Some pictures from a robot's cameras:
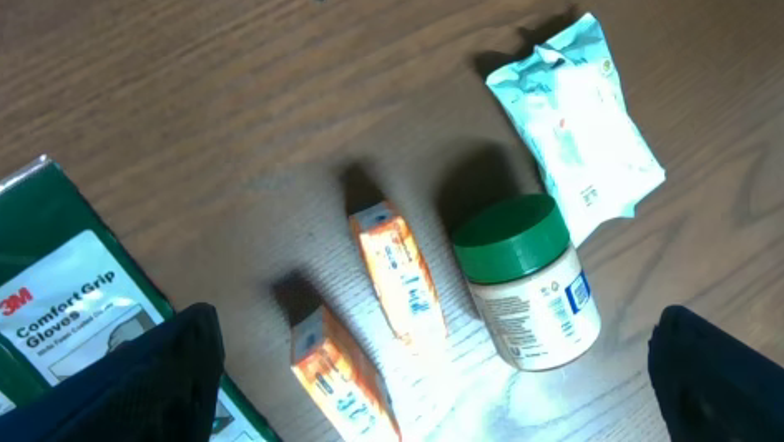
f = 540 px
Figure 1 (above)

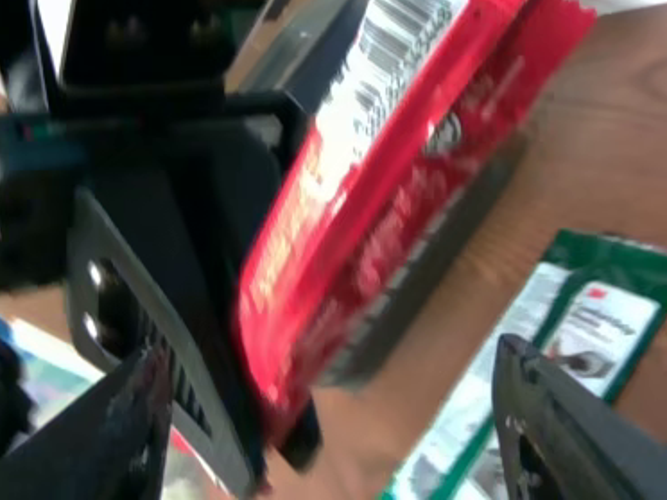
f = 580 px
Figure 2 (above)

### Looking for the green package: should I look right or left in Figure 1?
left

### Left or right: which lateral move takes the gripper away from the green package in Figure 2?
left

